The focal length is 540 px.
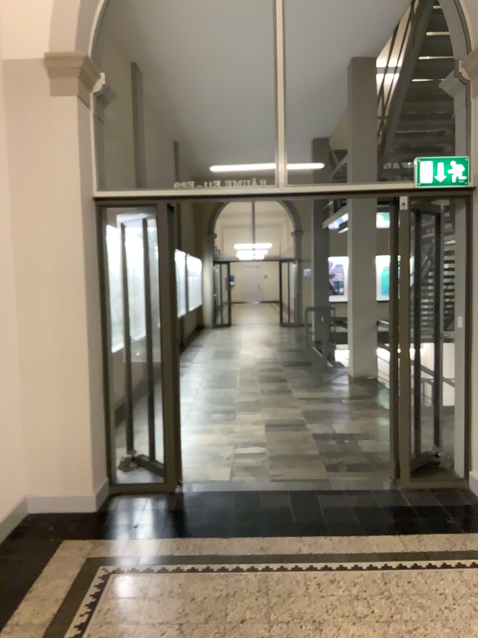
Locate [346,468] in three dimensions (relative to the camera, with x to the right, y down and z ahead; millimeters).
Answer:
(866, 1254, 4297)

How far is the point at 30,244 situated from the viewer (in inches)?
138

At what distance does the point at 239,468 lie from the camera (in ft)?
14.2

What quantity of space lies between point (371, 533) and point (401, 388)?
1.10m

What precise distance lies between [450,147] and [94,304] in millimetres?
2940

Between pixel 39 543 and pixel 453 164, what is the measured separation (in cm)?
359

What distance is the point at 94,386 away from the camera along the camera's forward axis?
370 centimetres

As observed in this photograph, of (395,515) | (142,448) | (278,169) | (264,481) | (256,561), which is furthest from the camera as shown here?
(142,448)

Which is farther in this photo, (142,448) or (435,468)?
(142,448)

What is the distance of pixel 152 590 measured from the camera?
2666mm

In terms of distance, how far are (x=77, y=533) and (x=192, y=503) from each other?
0.77 m

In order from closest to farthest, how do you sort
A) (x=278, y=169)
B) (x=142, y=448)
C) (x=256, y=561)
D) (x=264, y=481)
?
(x=256, y=561) → (x=278, y=169) → (x=264, y=481) → (x=142, y=448)

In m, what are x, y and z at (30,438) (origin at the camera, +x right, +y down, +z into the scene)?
(-1.39, 0.84, 3.57)

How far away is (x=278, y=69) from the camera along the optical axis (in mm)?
3717

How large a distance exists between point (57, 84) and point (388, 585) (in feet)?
11.5

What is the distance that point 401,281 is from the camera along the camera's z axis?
390cm

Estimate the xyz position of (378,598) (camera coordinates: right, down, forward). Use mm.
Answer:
(677, 1378, 2584)

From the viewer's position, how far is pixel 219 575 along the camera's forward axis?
280 centimetres

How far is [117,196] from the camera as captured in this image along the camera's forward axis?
378 cm

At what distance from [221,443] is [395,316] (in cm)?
203

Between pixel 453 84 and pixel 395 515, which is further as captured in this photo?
pixel 453 84

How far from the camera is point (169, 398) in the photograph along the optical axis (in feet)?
13.0
